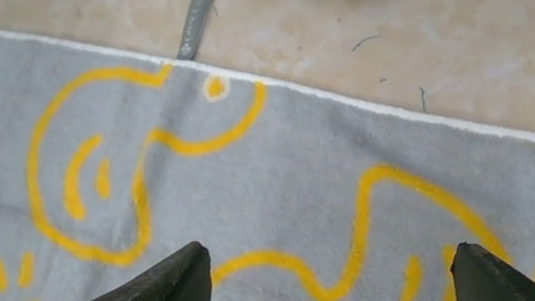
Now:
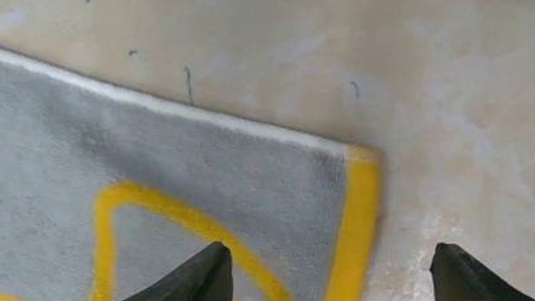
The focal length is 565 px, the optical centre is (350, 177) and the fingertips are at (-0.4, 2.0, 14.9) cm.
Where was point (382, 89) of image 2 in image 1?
out of view
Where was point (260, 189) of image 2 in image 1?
[484, 172]
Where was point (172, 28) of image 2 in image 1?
[411, 62]
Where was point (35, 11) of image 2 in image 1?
[319, 59]
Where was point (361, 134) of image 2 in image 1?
out of view
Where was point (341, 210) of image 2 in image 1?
out of view
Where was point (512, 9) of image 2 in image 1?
out of view
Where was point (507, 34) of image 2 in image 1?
out of view
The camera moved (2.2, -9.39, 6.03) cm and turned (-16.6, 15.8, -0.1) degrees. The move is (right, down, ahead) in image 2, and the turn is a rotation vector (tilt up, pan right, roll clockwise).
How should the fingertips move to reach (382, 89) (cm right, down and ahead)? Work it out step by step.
In image 1: out of view, so can't triangulate
Depth by eye ≈ 22.8 cm
Right of the camera = (x - centre x) × depth / focal length = (382 - 350) × 22.8 / 565 = 1.3 cm
Down from the camera = (y - centre y) × depth / focal length = (89 - 177) × 22.8 / 565 = -3.6 cm
Offset = (right, down, depth) - fingertips = (1.3, -3.6, 22.8) - (-0.4, 2.0, 14.9) = (1.7, -5.6, 7.9) cm
Between the fingers? no
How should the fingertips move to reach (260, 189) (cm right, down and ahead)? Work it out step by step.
In image 1: (484, 172)
Lens distortion: small
With the camera's turn undone = (484, 172) rotated by (16.6, -15.8, 0.1) degrees = (327, 5)
Disparity in y = 5 - 189 = -184 px
Pixels from centre = 5 - 177 = -172 px
Depth = (focal length × move down - pixels from centre × move ahead) / disparity = (565 × (-9.39) - (-172) × 6.03) / (-184) = (-5305.35 - (-1037.16)) / (-184) = -4268.19 / (-184) = 23.2 cm
Right of the camera = (x - centre x) × depth / focal length = (260 - 350) × 23.2 / 565 = -3.7 cm
Down from the camera = (y - centre y) × depth / focal length = (189 - 177) × 23.2 / 565 = 0.5 cm
Offset = (right, down, depth) - fingertips = (-3.7, 0.5, 23.2) - (-0.4, 2.0, 14.9) = (-3.3, -1.5, 8.3) cm
Between the fingers? no
